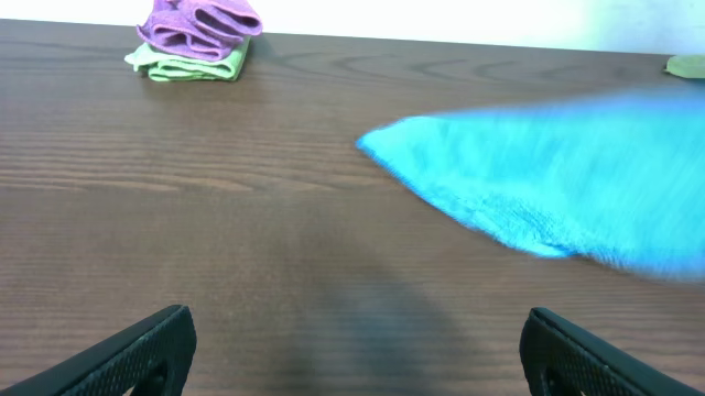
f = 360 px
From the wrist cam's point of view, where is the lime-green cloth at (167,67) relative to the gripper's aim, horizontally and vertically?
Left by 9 in / up by 1 in

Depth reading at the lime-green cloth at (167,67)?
About 16 in

